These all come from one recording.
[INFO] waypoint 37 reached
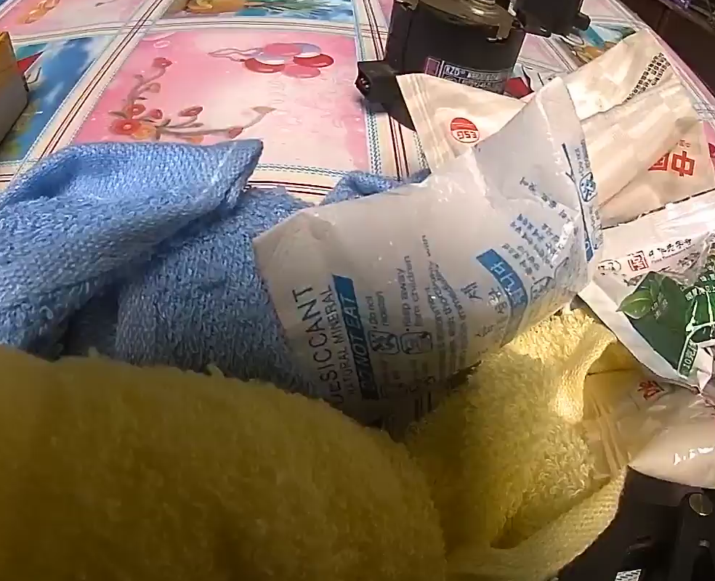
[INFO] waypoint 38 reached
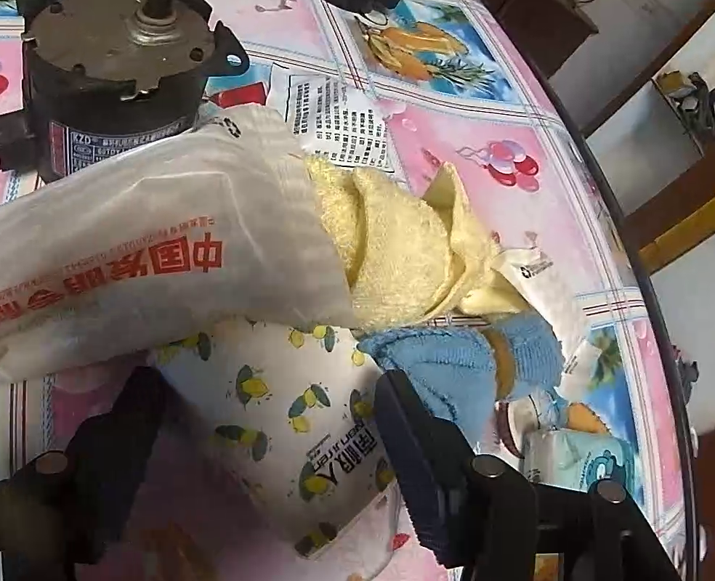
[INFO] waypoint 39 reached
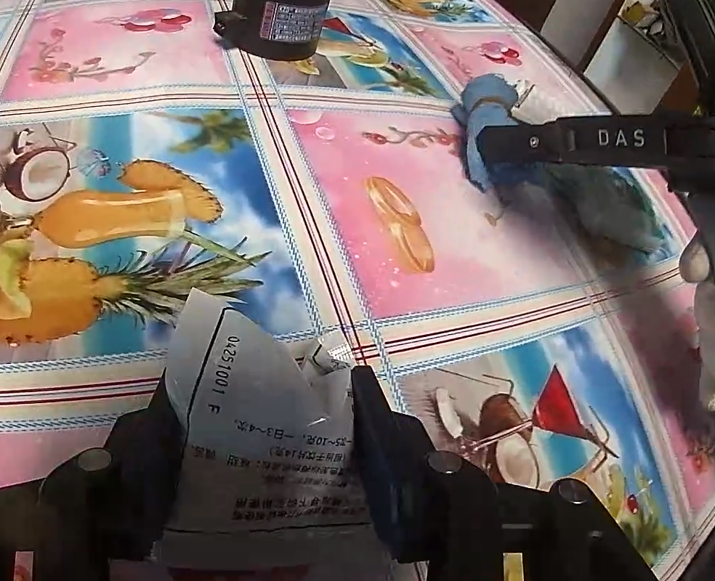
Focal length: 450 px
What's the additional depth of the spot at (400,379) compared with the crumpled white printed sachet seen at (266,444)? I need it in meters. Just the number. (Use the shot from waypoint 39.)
0.062
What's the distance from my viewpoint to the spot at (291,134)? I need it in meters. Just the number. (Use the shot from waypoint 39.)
0.205
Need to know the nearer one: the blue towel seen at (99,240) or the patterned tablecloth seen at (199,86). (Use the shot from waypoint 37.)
blue towel
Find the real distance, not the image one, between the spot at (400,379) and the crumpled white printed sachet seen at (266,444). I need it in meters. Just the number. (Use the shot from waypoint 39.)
0.071
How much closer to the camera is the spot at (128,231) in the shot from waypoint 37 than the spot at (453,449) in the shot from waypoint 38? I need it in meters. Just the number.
0.021
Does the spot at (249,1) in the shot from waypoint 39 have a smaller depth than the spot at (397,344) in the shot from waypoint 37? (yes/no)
No.
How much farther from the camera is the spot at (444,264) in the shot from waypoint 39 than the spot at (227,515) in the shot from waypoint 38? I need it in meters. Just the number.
0.076
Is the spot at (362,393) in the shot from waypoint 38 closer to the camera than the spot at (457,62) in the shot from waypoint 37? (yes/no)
Yes.
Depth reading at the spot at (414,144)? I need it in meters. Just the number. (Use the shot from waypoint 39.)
0.234
